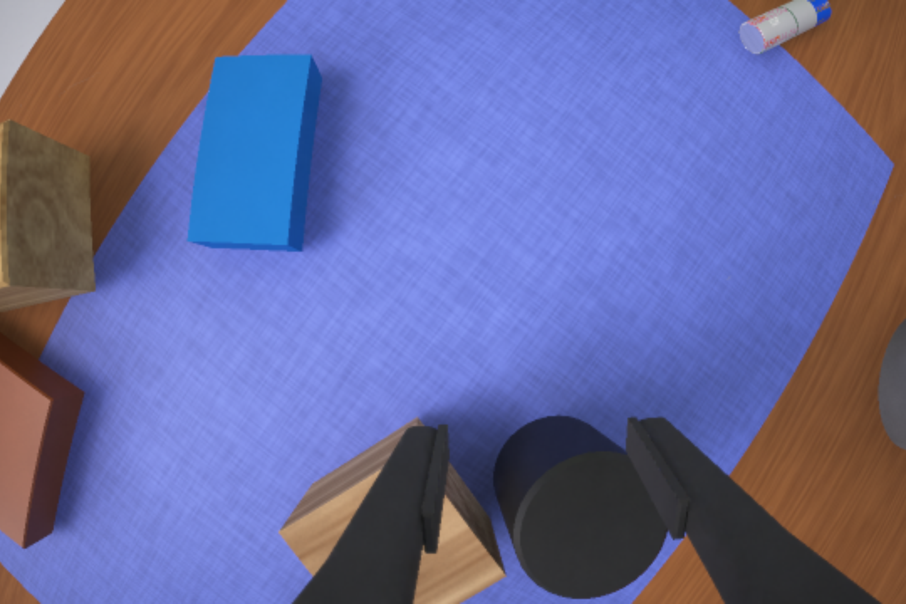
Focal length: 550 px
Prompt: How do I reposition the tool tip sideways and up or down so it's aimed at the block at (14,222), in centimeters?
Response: 15.3 left and 4.9 up

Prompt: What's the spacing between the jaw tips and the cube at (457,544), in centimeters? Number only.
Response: 4.7

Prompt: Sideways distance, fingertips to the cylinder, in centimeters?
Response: 1.2 right

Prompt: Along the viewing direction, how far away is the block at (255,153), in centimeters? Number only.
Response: 15.7

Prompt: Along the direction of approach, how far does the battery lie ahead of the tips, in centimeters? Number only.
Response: 9.4

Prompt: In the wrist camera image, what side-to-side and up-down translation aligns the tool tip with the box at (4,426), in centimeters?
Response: 18.6 left and 2.4 down

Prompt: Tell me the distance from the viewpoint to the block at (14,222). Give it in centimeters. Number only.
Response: 12.3

